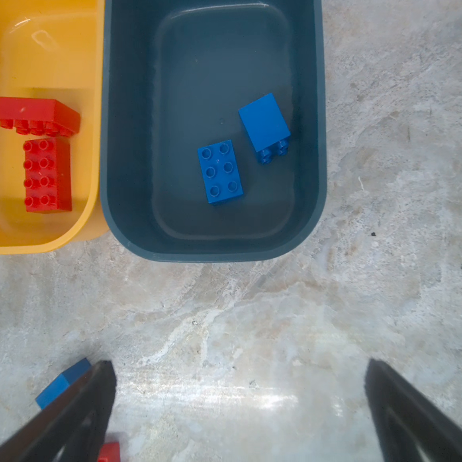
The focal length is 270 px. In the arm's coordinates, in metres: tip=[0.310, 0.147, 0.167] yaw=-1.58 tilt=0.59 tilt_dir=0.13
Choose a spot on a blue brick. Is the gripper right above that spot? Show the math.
Blue brick: pixel (216, 155)
Going straight down, the gripper lands at: (255, 301)
Gap right in the image ~ -0.032 m
Gap up in the image ~ 0.122 m
Image right, in the arm's axes = (cos(yaw), sin(yaw)) = (cos(-1.58), sin(-1.58)) = (-0.009, -1.000)
Image up, in the arm's axes = (-sin(yaw), cos(yaw)) = (1.000, -0.009)
Move = gap right * image right + gap up * image up = -0.032 * (-0.009, -1.000) + 0.122 * (1.000, -0.009) = (0.122, 0.031) m
Goal = tip + move = (0.310, 0.147) + (0.122, 0.031) = (0.432, 0.178) m
Length of the move = sqrt(0.122**2 + 0.031**2) = 0.126 m
Lined up (within 0.02 m)? 0.126 >= 0.02, so no
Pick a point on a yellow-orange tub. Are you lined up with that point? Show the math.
Yellow-orange tub: pixel (6, 39)
Going straight down, the gripper lands at: (255, 301)
Gap right in the image ~ -0.256 m
Gap up in the image ~ 0.252 m
Image right, in the arm's axes = (cos(yaw), sin(yaw)) = (cos(-1.58), sin(-1.58)) = (-0.009, -1.000)
Image up, in the arm's axes = (-sin(yaw), cos(yaw)) = (1.000, -0.009)
Move = gap right * image right + gap up * image up = -0.256 * (-0.009, -1.000) + 0.252 * (1.000, -0.009) = (0.254, 0.254) m
Goal = tip + move = (0.310, 0.147) + (0.254, 0.254) = (0.564, 0.401) m
Length of the move = sqrt(0.254**2 + 0.254**2) = 0.359 m
Lined up (within 0.02 m)? 0.359 >= 0.02, so no
